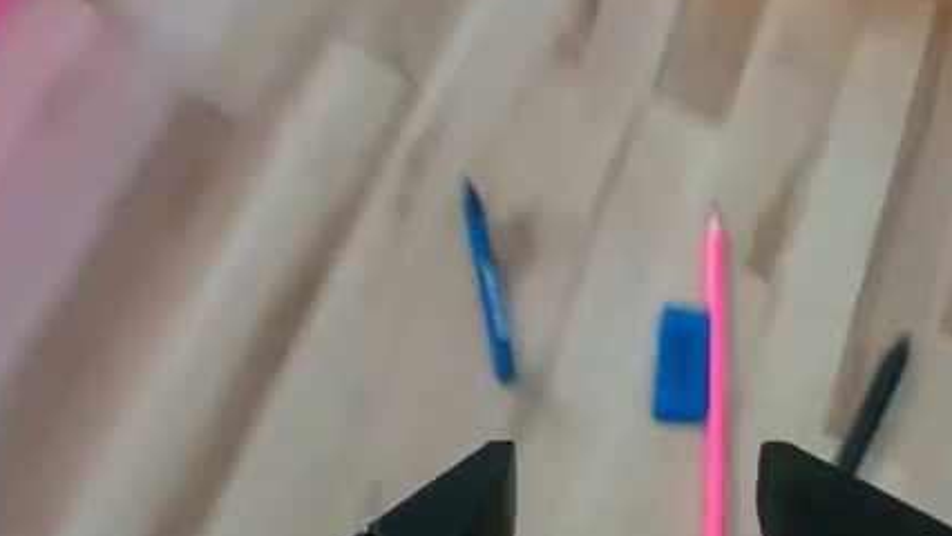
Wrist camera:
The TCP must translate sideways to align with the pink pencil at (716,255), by 4.9 cm right.
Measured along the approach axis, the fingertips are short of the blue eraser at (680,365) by 19.8 cm.
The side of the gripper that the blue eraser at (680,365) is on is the right.
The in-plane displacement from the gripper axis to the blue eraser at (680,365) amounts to 3.1 cm right and 5.7 cm down.
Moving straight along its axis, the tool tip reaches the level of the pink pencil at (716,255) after 23.0 cm.
